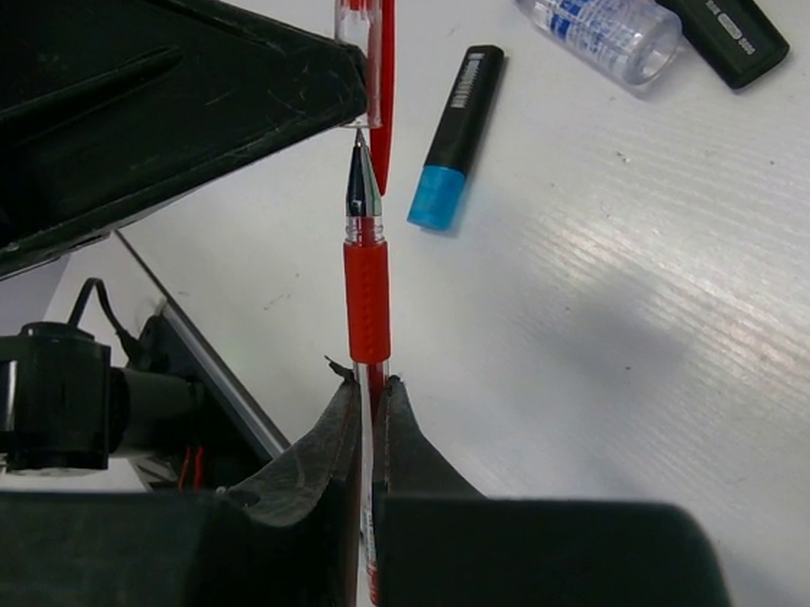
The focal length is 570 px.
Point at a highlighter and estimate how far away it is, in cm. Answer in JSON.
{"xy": [451, 154], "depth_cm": 30.4}
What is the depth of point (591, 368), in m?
0.26
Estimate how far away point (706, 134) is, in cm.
24.1
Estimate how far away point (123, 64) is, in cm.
10.6
